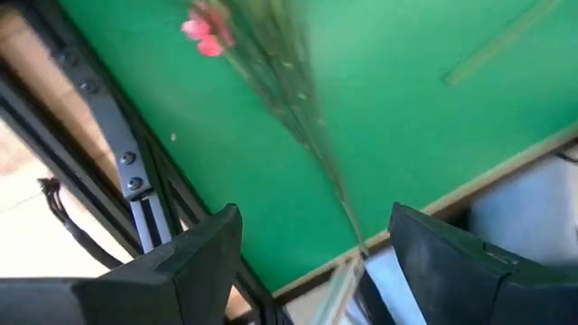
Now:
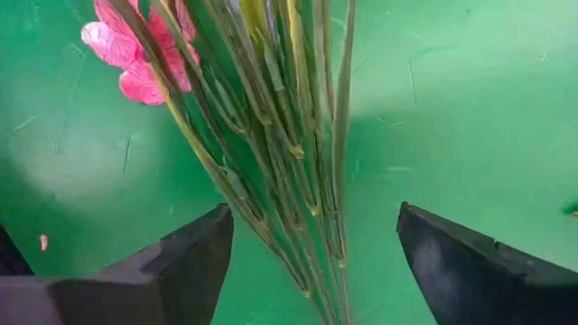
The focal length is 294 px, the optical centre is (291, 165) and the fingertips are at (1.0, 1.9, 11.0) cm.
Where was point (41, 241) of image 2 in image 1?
[172, 136]
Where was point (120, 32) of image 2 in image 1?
[199, 23]
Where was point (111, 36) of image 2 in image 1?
[195, 26]
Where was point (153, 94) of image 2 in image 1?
[217, 50]
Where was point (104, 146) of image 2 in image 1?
[197, 81]
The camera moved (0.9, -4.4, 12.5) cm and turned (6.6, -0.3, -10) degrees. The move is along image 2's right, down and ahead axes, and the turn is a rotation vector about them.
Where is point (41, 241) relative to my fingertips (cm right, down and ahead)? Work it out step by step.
Same point in image 1: (172, 136)
Lens distortion: small
Corrected for the turn = (172, 136) rotated by (-6.6, 0.3, 10) degrees = (179, 150)
Shift in x = 179 - 41 = 138 px
Pixels from centre = 179 - 291 = -112 px
Depth = (focal length · move right - pixels from centre · move ahead) / shift = (294 · 0.9 - (-112) · 12.5) / 138 = (264.6 - (-1400)) / 138 = 1664.6 / 138 = 12.1 cm
Right of the camera ≈ -10.5 cm
Down from the camera ≈ 3.2 cm
From the fingertips = (right, down, depth) - fingertips = (-10.5, 3.2, 12.1) - (1.0, 1.9, 11.0) = (-11.5, 1.3, 1.1) cm
Between the fingers? no
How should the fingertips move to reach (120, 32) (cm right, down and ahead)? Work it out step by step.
Same point in image 1: (199, 23)
Lens distortion: small
Corrected for the turn = (199, 23) rotated by (-6.6, 0.3, 10) degrees = (227, 50)
Shift in x = 227 - 120 = 107 px
Pixels from centre = 227 - 291 = -64 px
Depth = (focal length · move right - pixels from centre · move ahead) / shift = (294 · 0.9 - (-64) · 12.5) / 107 = (264.6 - (-800)) / 107 = 1064.6 / 107 = 9.9 cm
Right of the camera = (x - centre x) · depth / focal length = (120 - 291) · 9.9 / 294 = -5.8 cm
Down from the camera = (y - centre y) · depth / focal length = (32 - 165) · 9.9 / 294 = -4.5 cm
From the fingertips = (right, down, depth) - fingertips = (-5.8, -4.5, 9.9) - (1.0, 1.9, 11.0) = (-6.8, -6.4, -1.1) cm
Between the fingers? no
